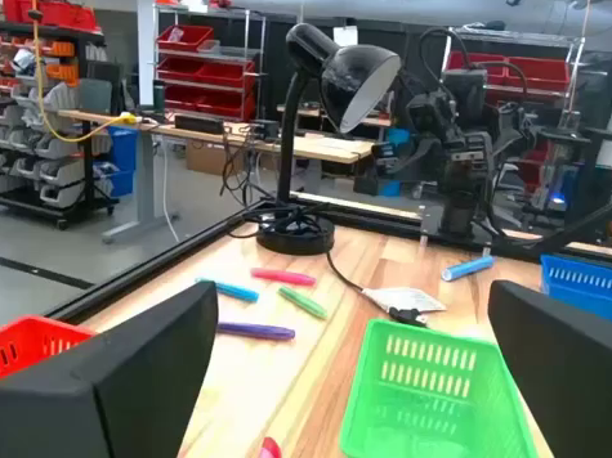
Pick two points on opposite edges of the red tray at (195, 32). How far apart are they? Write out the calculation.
Actual size ≈ 60.8 cm
Edges: (157, 38), (206, 38)
Size in the image = 206 - 157 = 49 px
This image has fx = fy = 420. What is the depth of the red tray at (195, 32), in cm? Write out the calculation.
Depth = focal length * actual size / size in the image = 420 * 60.8 / 49 = 521.1 cm
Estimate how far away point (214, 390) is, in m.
0.344
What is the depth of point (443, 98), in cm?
57.0
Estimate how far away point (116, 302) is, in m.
0.453
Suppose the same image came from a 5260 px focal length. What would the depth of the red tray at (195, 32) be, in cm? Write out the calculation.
Depth = focal length * actual size / size in the image = 5260 * 60.8 / 49 = 6526.7 cm
